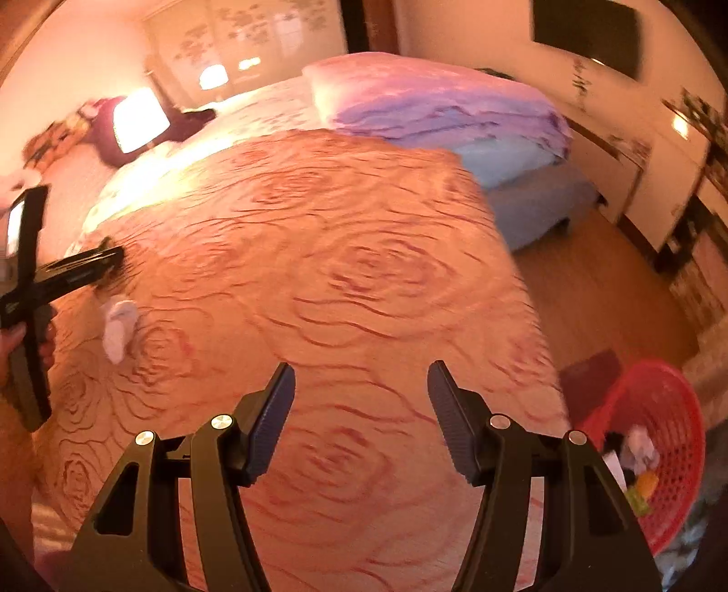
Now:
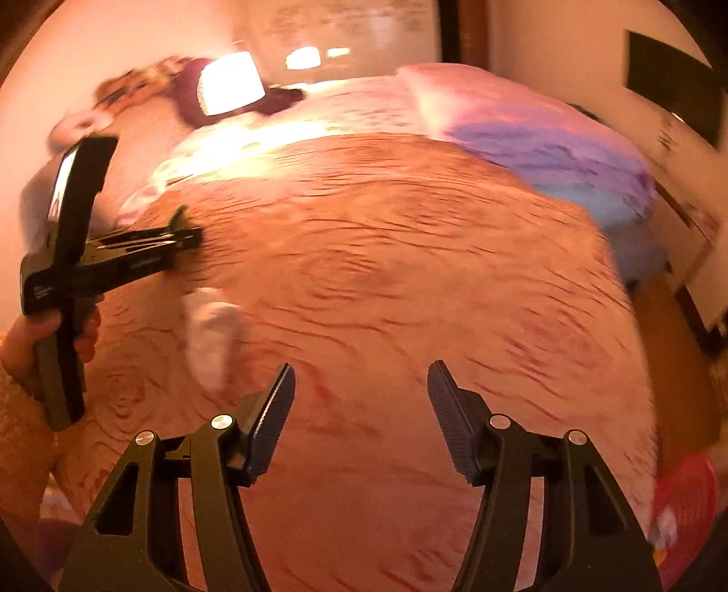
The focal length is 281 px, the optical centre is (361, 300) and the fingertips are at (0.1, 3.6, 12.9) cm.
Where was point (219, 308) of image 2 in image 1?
[122, 304]
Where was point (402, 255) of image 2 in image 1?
[250, 233]
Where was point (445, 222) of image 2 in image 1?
[291, 197]
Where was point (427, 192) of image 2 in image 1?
[282, 176]
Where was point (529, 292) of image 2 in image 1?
[359, 234]
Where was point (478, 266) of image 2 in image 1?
[313, 225]
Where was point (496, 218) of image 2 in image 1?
[339, 181]
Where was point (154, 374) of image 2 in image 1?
[89, 370]
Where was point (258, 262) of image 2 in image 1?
[151, 269]
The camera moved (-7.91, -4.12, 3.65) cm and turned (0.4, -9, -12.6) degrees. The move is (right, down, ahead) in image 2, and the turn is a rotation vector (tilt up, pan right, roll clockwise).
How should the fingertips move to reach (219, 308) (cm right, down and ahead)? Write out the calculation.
In image 1: (122, 304)
Lens distortion: too large to triangulate
Depth ≈ 15.9 cm
Right of the camera ≈ -8.9 cm
Down from the camera ≈ 0.5 cm
Offset = (right, down, depth) − fingertips = (-8.9, 0.5, 15.9) − (0.1, 3.6, 12.9) = (-9.0, -3.1, 3.0) cm
If I closed now, would that point be between the fingertips? no
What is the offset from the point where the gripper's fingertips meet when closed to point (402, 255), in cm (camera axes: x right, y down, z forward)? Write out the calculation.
In image 1: (250, 233)
Lens distortion: too large to triangulate
Depth ≈ 21.1 cm
Right of the camera = (x − centre x) × depth / focal length = (402 − 361) × 21.1 / 281 = 3.1 cm
Down from the camera = (y − centre y) × depth / focal length = (255 − 300) × 21.1 / 281 = -3.4 cm
Offset = (right, down, depth) − fingertips = (3.1, -3.4, 21.1) − (0.1, 3.6, 12.9) = (3.0, -7.0, 8.2) cm
If I closed now, would that point be between the fingertips? no
